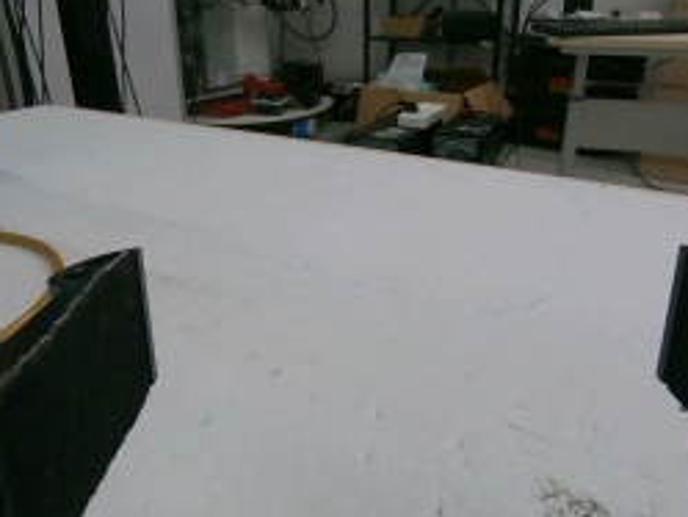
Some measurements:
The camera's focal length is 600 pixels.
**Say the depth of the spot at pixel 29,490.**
65 millimetres

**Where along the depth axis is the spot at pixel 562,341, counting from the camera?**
237 millimetres

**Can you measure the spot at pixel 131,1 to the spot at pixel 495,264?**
2172 millimetres

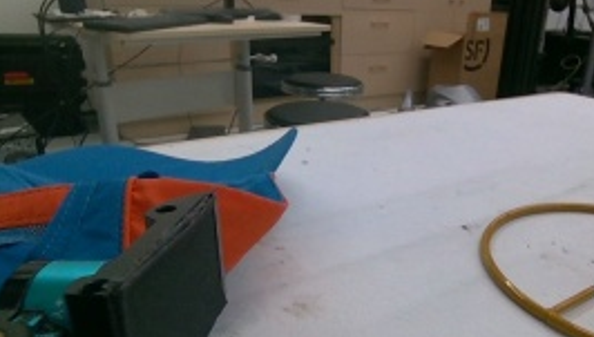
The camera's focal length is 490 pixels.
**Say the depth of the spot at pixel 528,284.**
228 millimetres

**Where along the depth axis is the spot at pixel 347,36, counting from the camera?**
2911 millimetres

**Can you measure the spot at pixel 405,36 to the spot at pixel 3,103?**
2208 millimetres

